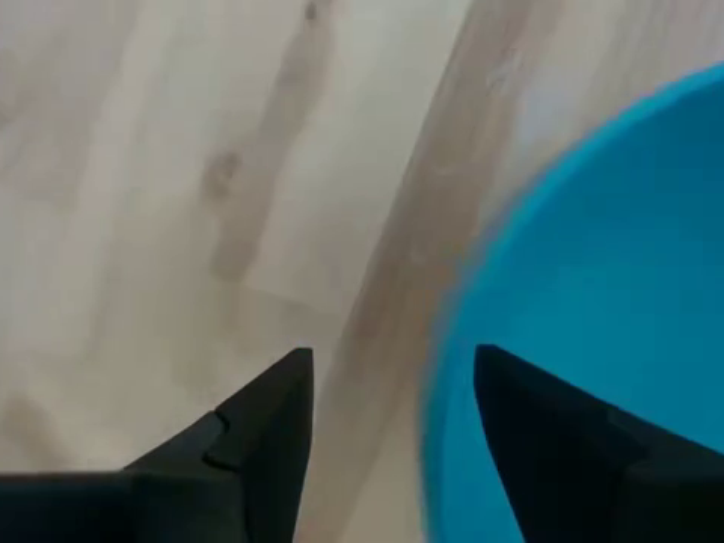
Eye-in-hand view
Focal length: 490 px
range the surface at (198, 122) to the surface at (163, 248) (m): 0.046
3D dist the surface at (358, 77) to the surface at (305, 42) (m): 0.022
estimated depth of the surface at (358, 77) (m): 0.175
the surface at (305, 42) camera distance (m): 0.170
